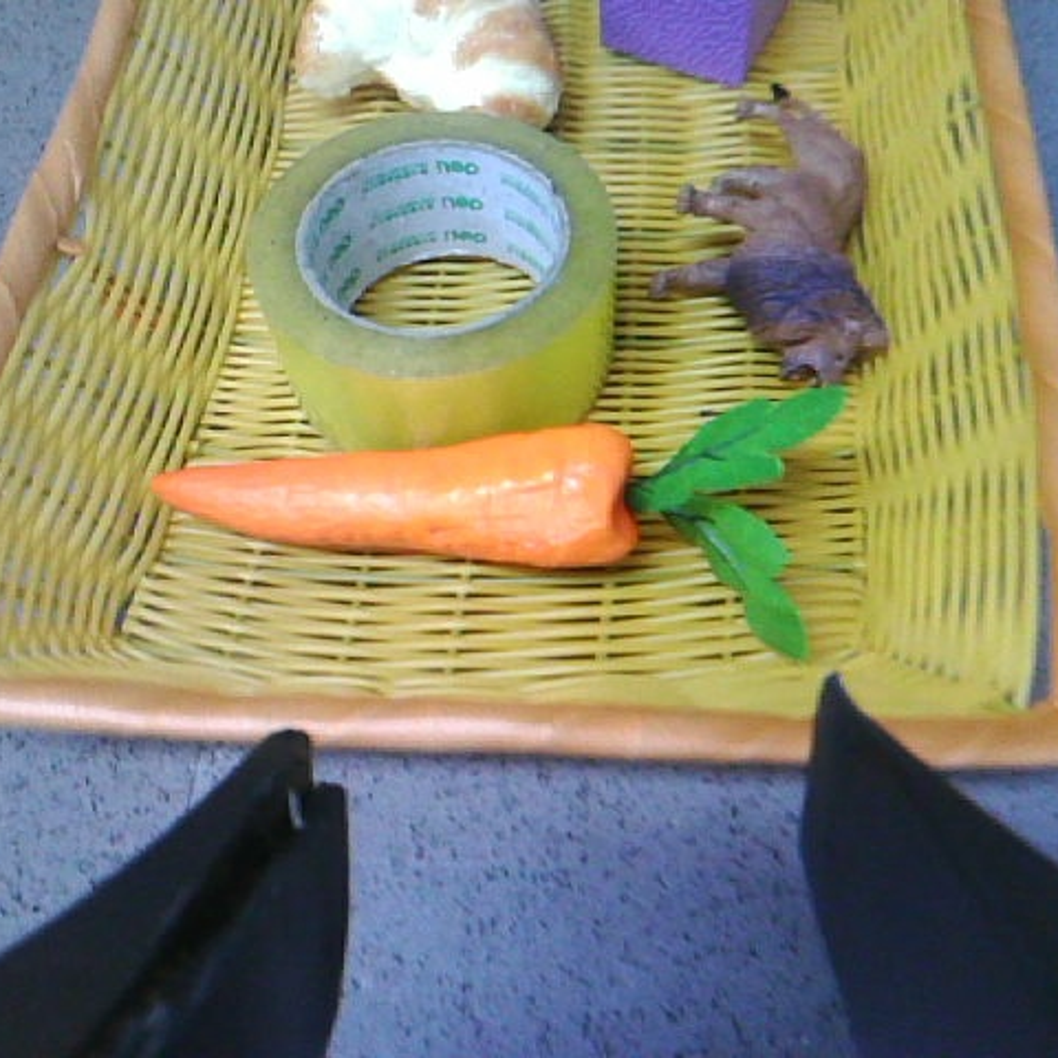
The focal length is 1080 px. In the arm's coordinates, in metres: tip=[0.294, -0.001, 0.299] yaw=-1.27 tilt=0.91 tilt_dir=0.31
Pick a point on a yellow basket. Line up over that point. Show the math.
Yellow basket: pixel (36, 596)
Where the gripper would land: (587, 1022)
Error right in the image ≈ -0.140 m
Error up in the image ≈ 0.098 m
Image right, in the arm's axes = (cos(yaw), sin(yaw)) = (cos(-1.27), sin(-1.27)) = (0.296, -0.955)
Image up, in the arm's axes = (-sin(yaw), cos(yaw)) = (0.955, 0.296)
Move = error right × image right + error up × image up = -0.140 × (0.296, -0.955) + 0.098 × (0.955, 0.296) = (0.052, 0.163) m
Goal = tip + move = (0.294, -0.001) + (0.052, 0.163) = (0.346, 0.162) m
Length of the move = √(0.052² + 0.163²) = 0.171 m
Lined up to begin with (within 0.02 m)? 0.171 ≥ 0.02, so no
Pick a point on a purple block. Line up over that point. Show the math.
Purple block: pixel (702, 38)
Where the gripper would land: (587, 1022)
Error right in the image ≈ 0.055 m
Error up in the image ≈ 0.324 m
Image right, in the arm's axes = (cos(yaw), sin(yaw)) = (cos(-1.27), sin(-1.27)) = (0.296, -0.955)
Image up, in the arm's axes = (-sin(yaw), cos(yaw)) = (0.955, 0.296)
Move = error right × image right + error up × image up = 0.055 × (0.296, -0.955) + 0.324 × (0.955, 0.296) = (0.326, 0.043) m
Goal = tip + move = (0.294, -0.001) + (0.326, 0.043) = (0.620, 0.042) m
Length of the move = √(0.326² + 0.043²) = 0.329 m
Lined up to begin with (within 0.02 m)? 0.329 ≥ 0.02, so no
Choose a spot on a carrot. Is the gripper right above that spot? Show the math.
Carrot: pixel (536, 497)
Where the gripper would land: (587, 1022)
Error right in the image ≈ -0.009 m
Error up in the image ≈ 0.120 m
Image right, in the arm's axes = (cos(yaw), sin(yaw)) = (cos(-1.27), sin(-1.27)) = (0.296, -0.955)
Image up, in the arm's axes = (-sin(yaw), cos(yaw)) = (0.955, 0.296)
Move = error right × image right + error up × image up = -0.009 × (0.296, -0.955) + 0.120 × (0.955, 0.296) = (0.112, 0.044) m
Goal = tip + move = (0.294, -0.001) + (0.112, 0.044) = (0.406, 0.043) m
Length of the move = √(0.112² + 0.044²) = 0.120 m
Lined up (within 0.02 m)? 0.120 ≥ 0.02, so no
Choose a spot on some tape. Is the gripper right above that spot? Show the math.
Tape: pixel (408, 188)
Where the gripper would land: (587, 1022)
Error right in the image ≈ -0.049 m
Error up in the image ≈ 0.239 m
Image right, in the arm's axes = (cos(yaw), sin(yaw)) = (cos(-1.27), sin(-1.27)) = (0.296, -0.955)
Image up, in the arm's axes = (-sin(yaw), cos(yaw)) = (0.955, 0.296)
Move = error right × image right + error up × image up = -0.049 × (0.296, -0.955) + 0.239 × (0.955, 0.296) = (0.214, 0.118) m
Goal = tip + move = (0.294, -0.001) + (0.214, 0.118) = (0.508, 0.117) m
Length of the move = √(0.214² + 0.118²) = 0.244 m
Lined up (within 0.02 m)? 0.244 ≥ 0.02, so no
